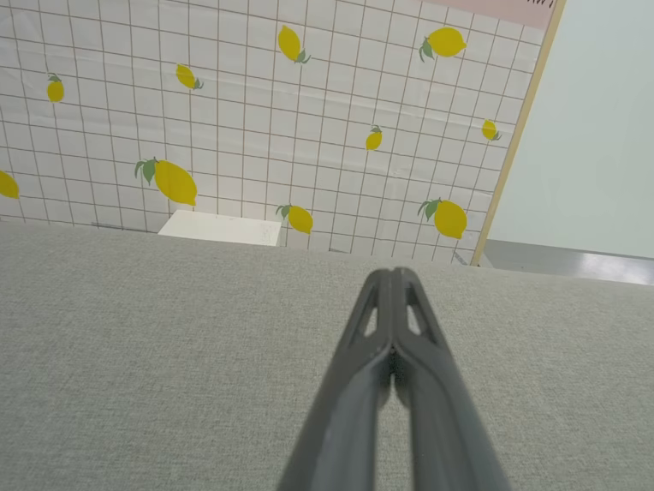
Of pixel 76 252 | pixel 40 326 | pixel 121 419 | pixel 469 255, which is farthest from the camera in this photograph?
pixel 469 255

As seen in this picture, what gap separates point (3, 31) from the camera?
29.17 inches

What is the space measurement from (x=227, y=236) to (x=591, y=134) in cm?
89.9

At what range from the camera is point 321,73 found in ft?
2.525

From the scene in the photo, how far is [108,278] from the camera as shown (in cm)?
33.0

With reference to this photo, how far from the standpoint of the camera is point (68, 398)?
0.230 metres

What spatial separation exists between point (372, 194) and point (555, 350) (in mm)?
613

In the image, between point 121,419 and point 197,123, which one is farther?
point 197,123

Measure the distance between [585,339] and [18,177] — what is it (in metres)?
1.005

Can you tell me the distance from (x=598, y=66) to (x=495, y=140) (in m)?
0.353

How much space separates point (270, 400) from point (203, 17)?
702 mm

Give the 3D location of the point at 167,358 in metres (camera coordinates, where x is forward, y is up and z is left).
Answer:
(0.260, -0.068, 0.096)

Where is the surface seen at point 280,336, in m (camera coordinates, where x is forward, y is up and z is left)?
(0.287, -0.061, 0.031)

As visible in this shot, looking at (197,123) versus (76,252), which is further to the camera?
(197,123)

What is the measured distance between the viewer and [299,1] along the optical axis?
71.5cm

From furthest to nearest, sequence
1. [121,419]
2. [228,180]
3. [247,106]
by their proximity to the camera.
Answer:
[228,180] → [247,106] → [121,419]

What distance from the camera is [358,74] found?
0.769 meters

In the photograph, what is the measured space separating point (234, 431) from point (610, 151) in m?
1.143

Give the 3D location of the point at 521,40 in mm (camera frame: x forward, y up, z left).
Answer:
(735, 380, -358)

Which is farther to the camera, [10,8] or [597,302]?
[10,8]

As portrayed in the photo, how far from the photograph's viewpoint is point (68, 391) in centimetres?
23.3

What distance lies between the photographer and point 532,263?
1162 mm

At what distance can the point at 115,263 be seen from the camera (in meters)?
0.352
